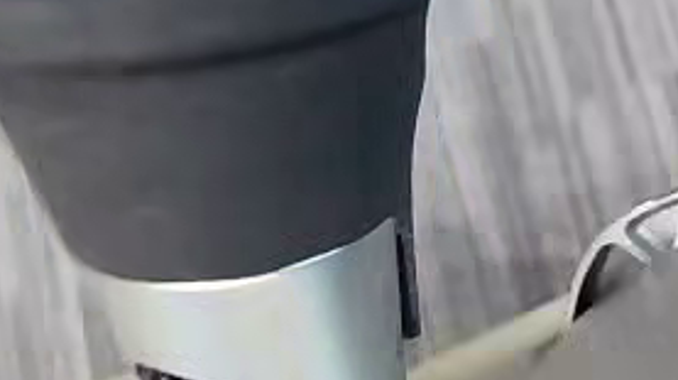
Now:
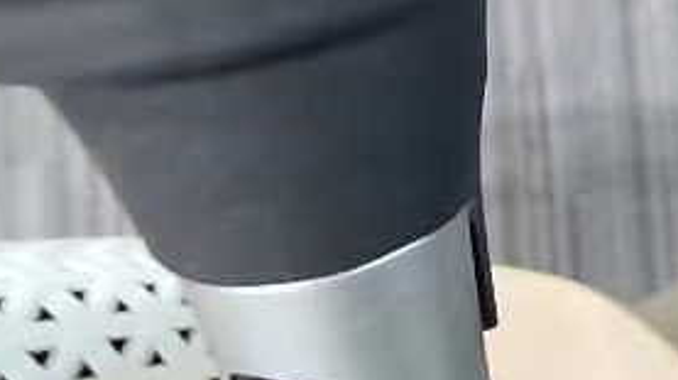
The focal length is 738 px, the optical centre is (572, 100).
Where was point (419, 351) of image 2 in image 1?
on the gripper
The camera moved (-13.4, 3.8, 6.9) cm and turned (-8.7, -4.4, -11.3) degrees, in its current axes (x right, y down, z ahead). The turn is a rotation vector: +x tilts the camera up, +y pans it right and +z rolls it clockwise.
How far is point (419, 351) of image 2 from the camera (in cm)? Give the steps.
Match in image 1: it moves with the camera, so can't triangulate
Estimated depth ≈ 6.8 cm
